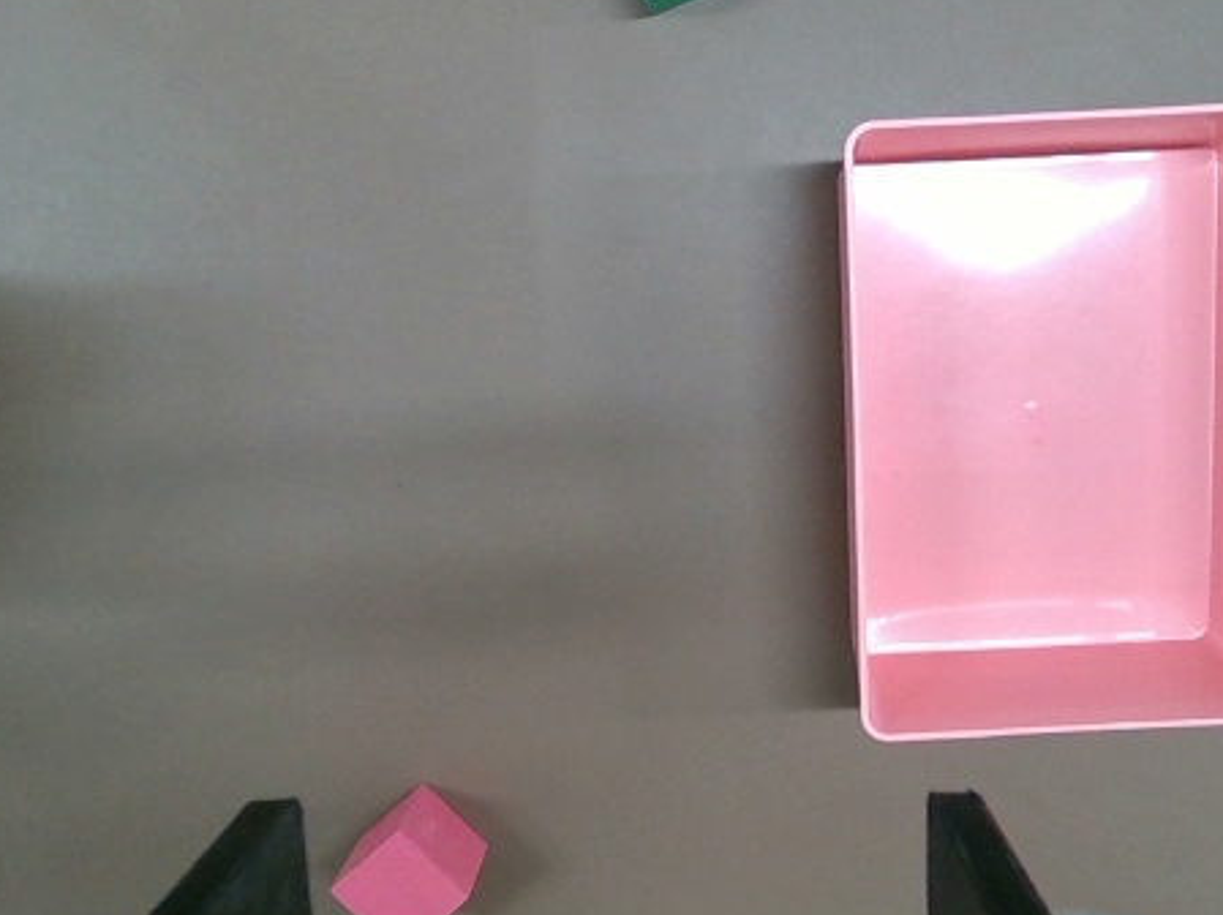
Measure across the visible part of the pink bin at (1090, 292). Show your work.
True size ≈ 32.6 cm
Edges: (1086, 114), (1107, 729)
Size in pixels = √((1107 - 1086)² + (729 - 114)²) = 615 px
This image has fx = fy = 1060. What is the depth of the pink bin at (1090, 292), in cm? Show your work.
Depth = focal length · true size / size in pixels = 1060 · 32.6 / 615 = 56.2 cm
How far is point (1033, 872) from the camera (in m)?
0.679
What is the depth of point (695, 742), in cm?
67.1
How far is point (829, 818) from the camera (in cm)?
67.7
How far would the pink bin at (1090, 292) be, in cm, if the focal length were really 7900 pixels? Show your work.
Depth = focal length · true size / size in pixels = 7900 · 32.6 / 615 = 418.8 cm
